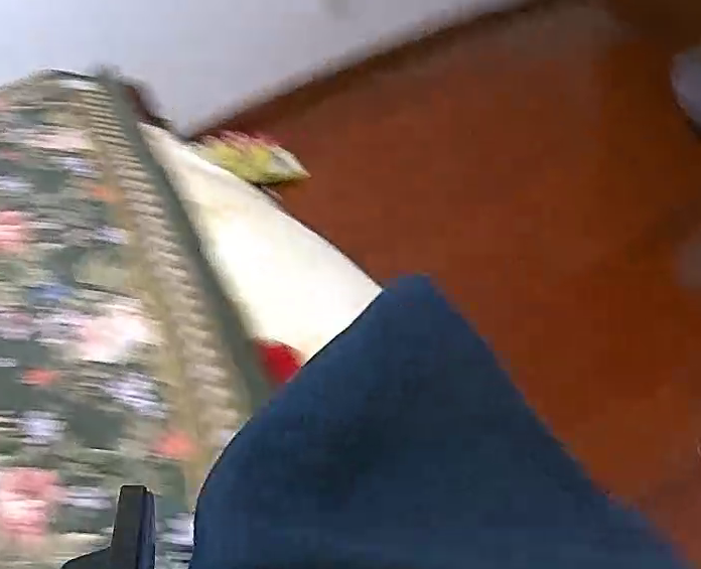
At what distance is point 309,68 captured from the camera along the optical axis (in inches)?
62.55

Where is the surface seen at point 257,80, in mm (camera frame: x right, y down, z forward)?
(-216, -528, 1535)

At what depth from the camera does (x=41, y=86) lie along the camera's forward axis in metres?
0.687

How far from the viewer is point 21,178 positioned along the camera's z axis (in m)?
0.516

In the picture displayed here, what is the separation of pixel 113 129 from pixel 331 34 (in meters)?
1.092

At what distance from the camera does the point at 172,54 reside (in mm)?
1384

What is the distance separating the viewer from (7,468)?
29.9cm

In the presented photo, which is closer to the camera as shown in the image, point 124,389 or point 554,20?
point 124,389

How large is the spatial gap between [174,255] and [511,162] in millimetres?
1020

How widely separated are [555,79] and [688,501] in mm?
1114

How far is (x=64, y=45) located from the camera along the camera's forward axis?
1.234m

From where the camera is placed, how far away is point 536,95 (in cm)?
147.9

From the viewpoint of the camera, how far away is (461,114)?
1.469 m

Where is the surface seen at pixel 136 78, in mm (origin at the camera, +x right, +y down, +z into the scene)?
(-483, -506, 1370)

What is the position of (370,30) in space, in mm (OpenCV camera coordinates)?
(87, -688, 1611)

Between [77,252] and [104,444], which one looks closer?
[104,444]

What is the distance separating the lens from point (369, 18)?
62.40 inches

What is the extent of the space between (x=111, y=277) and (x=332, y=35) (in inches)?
51.57

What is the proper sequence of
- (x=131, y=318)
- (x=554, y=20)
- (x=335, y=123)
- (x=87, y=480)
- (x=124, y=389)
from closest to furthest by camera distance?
(x=87, y=480) → (x=124, y=389) → (x=131, y=318) → (x=335, y=123) → (x=554, y=20)

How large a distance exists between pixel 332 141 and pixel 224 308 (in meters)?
1.165

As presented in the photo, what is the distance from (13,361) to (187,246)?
15.5 centimetres

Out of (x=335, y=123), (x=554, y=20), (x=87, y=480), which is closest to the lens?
(x=87, y=480)

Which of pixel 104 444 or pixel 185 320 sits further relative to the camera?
pixel 185 320
